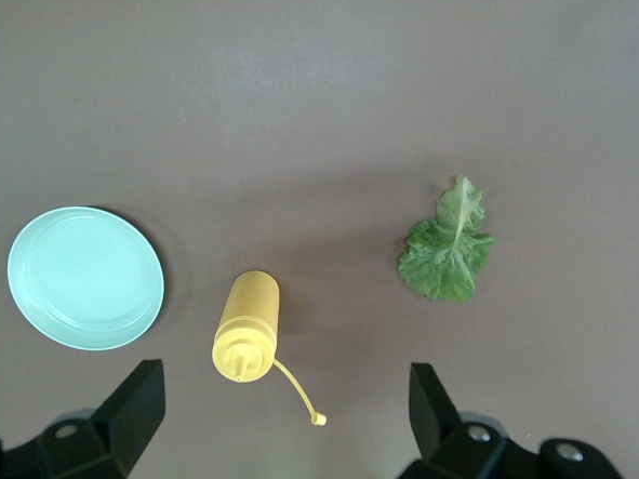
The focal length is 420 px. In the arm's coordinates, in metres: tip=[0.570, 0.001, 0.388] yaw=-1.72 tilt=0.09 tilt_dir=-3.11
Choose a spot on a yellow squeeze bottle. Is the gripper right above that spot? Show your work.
Yellow squeeze bottle: at (244, 346)
Spot straight below the gripper: (302, 205)
Offset right in the picture ≈ -0.055 m
Offset up in the picture ≈ -0.109 m
Picture right, in the arm's axes = (cos(yaw), sin(yaw)) = (cos(-1.72), sin(-1.72)) = (-0.149, -0.989)
Picture up, in the arm's axes = (-sin(yaw), cos(yaw)) = (0.989, -0.149)
Move = offset right × picture right + offset up × picture up = -0.055 × (-0.149, -0.989) + (-0.109) × (0.989, -0.149) = (-0.100, 0.071) m
New position = tip + move = (0.570, 0.001) + (-0.100, 0.071) = (0.470, 0.072) m
Distance to move = √((-0.100)² + 0.071²) = 0.123 m
Lined up (within 0.02 m)? 0.123 ≥ 0.02, so no
